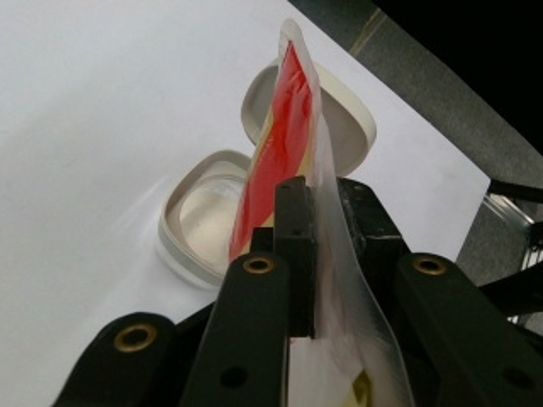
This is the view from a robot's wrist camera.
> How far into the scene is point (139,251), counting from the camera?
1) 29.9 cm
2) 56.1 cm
1)
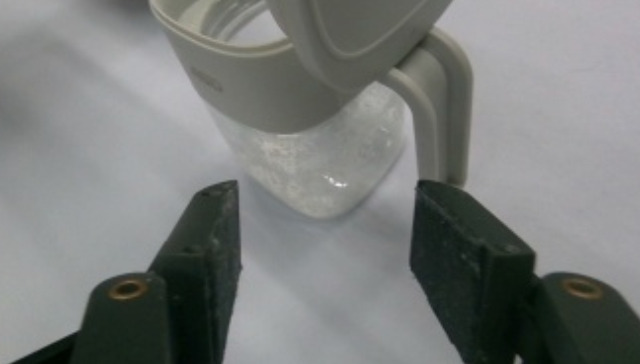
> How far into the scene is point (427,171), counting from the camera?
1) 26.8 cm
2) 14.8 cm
2)
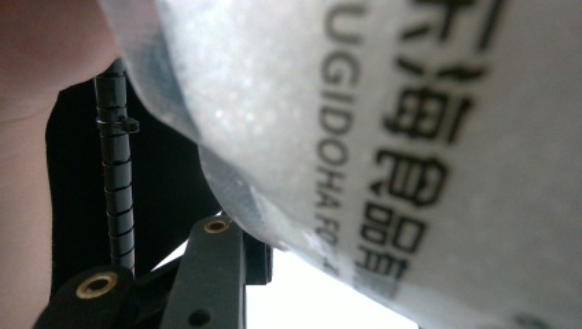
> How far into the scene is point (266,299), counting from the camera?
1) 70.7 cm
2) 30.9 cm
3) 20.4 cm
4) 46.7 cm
2)
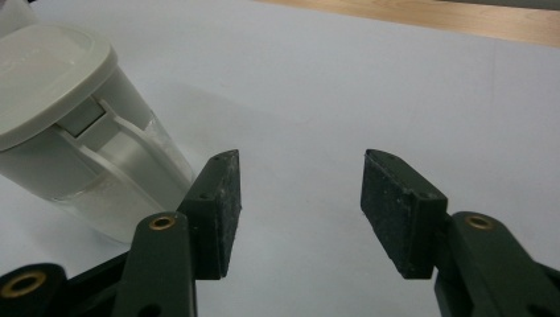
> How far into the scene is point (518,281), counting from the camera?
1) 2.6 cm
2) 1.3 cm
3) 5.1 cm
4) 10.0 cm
3)
